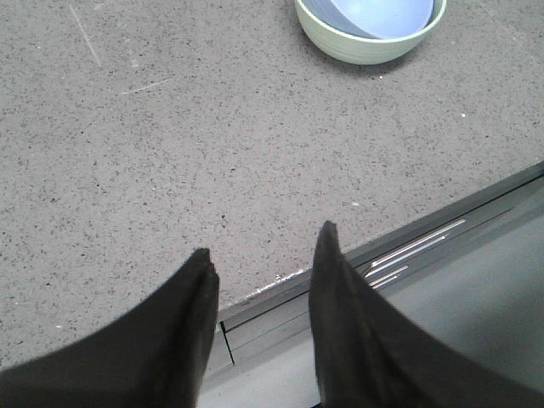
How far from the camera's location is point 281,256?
0.307 m

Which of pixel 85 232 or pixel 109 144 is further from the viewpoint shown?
pixel 109 144

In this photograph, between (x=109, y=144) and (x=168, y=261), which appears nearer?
(x=168, y=261)

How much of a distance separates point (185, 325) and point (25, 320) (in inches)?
9.77

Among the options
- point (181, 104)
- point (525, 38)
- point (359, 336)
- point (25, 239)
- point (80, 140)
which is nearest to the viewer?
point (359, 336)

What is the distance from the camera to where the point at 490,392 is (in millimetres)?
62

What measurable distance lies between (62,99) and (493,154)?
14.60 inches

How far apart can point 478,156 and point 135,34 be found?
0.330 metres

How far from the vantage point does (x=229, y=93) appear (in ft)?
1.221

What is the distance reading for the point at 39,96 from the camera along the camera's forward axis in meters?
0.360

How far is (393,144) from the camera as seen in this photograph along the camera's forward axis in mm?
356

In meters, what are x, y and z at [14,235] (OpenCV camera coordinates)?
(-0.187, 0.036, 0.303)

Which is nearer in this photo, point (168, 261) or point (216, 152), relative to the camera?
point (168, 261)

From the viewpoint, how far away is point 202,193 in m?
0.327

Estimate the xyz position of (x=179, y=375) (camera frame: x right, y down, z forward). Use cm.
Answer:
(-1.8, 3.7, 8.2)

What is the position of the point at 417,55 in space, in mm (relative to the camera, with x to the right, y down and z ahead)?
(140, -125, 405)

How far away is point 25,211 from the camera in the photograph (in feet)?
1.024

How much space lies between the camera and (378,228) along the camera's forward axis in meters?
0.321

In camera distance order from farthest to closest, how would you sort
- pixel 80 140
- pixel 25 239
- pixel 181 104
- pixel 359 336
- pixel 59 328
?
pixel 181 104 → pixel 80 140 → pixel 25 239 → pixel 59 328 → pixel 359 336

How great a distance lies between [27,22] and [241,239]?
298 mm

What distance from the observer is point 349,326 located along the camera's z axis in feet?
0.294

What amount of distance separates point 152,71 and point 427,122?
25.0 centimetres
